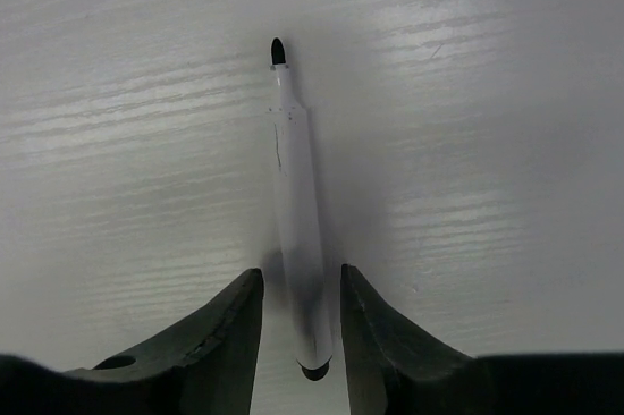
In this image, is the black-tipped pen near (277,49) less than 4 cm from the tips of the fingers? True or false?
False
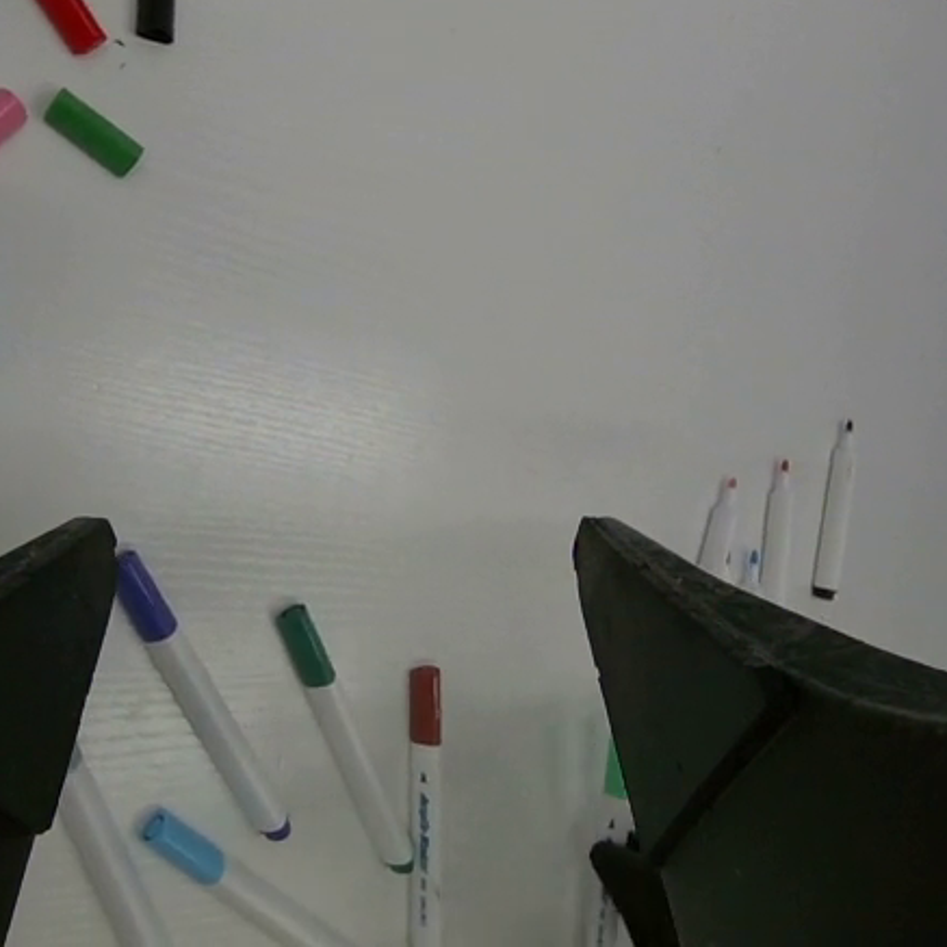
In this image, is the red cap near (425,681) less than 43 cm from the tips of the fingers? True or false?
True
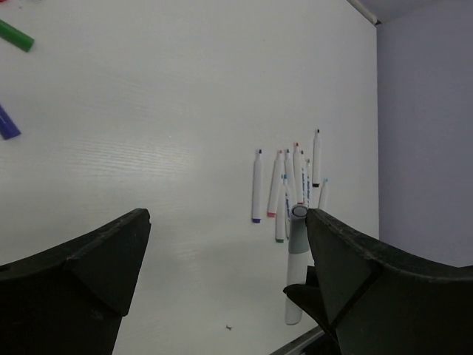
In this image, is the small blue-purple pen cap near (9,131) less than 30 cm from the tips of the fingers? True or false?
True
